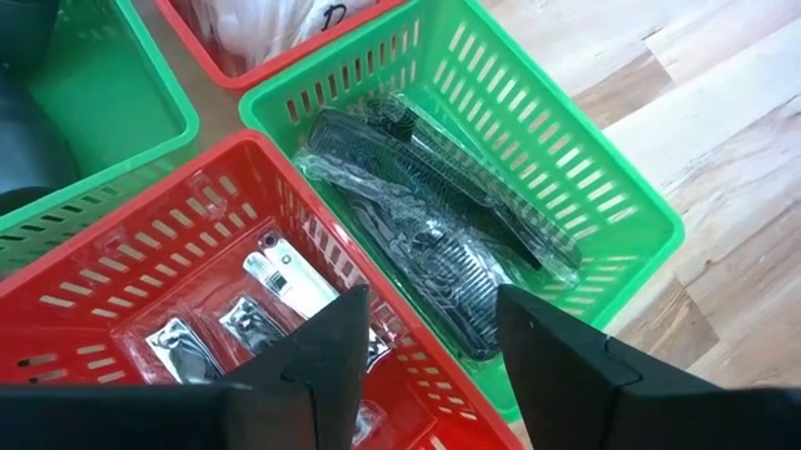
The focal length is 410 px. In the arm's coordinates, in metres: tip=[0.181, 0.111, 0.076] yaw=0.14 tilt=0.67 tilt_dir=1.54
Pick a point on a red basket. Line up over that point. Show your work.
Red basket: pixel (238, 193)
Spot straight below the gripper: (420, 311)
Offset right in the picture ≈ -0.071 m
Offset up in the picture ≈ 0.049 m
Picture right, in the arm's axes = (cos(yaw), sin(yaw)) = (cos(0.14), sin(0.14)) = (0.990, 0.140)
Picture up, in the arm's axes = (-sin(yaw), cos(yaw)) = (-0.140, 0.990)
Move = offset right · picture right + offset up · picture up = -0.071 · (0.990, 0.140) + 0.049 · (-0.140, 0.990) = (-0.077, 0.039) m
Goal = tip + move = (0.181, 0.111) + (-0.077, 0.039) = (0.104, 0.150) m
Distance to move = √((-0.077)² + 0.039²) = 0.086 m
Lined up already (within 0.02 m)? 0.086 ≥ 0.02, so no
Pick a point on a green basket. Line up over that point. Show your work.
Green basket: pixel (434, 51)
Spot straight below the gripper: (420, 311)
Offset right in the picture ≈ 0.014 m
Offset up in the picture ≈ 0.132 m
Picture right, in the arm's axes = (cos(yaw), sin(yaw)) = (cos(0.14), sin(0.14)) = (0.990, 0.140)
Picture up, in the arm's axes = (-sin(yaw), cos(yaw)) = (-0.140, 0.990)
Move = offset right · picture right + offset up · picture up = 0.014 · (0.990, 0.140) + 0.132 · (-0.140, 0.990) = (-0.005, 0.133) m
Goal = tip + move = (0.181, 0.111) + (-0.005, 0.133) = (0.176, 0.244) m
Distance to move = √((-0.005)² + 0.133²) = 0.133 m
Lined up already (within 0.02 m)? 0.133 ≥ 0.02, so no
